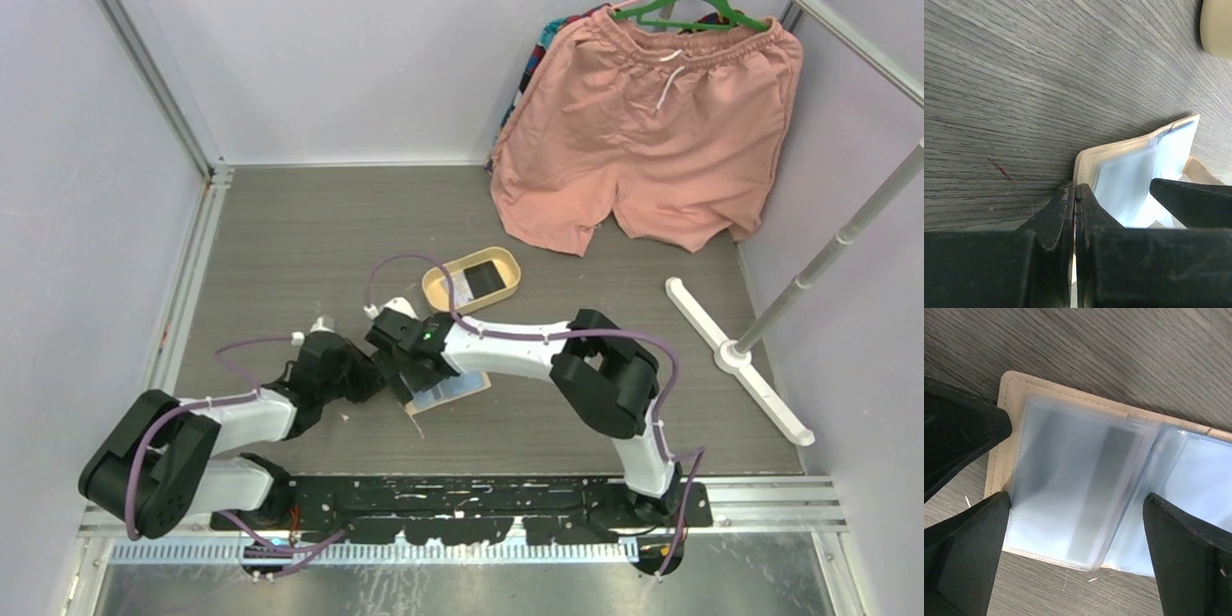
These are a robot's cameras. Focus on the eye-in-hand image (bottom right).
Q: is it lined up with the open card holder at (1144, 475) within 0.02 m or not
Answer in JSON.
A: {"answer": false}
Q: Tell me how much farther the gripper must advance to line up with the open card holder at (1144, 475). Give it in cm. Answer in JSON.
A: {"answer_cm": 0.7}
